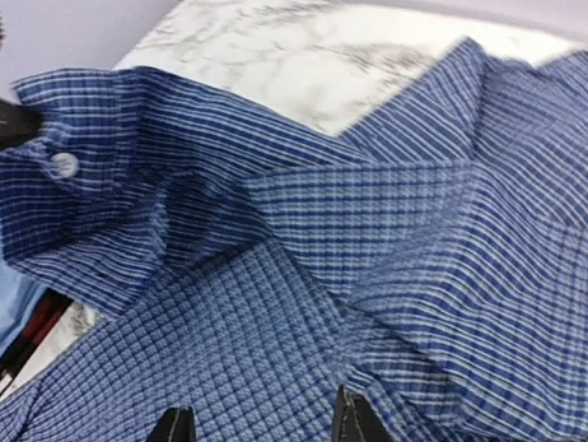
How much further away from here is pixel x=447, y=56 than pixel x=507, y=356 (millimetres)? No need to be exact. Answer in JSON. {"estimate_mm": 135}
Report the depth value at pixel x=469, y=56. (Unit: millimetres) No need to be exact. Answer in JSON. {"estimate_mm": 270}
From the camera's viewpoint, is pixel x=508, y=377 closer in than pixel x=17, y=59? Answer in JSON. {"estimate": true}
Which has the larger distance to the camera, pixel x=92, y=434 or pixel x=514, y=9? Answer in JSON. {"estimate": "pixel x=514, y=9"}
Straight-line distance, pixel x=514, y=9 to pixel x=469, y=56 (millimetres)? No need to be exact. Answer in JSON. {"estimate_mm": 117}
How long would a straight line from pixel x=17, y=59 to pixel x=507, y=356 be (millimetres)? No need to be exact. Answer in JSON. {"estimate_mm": 628}
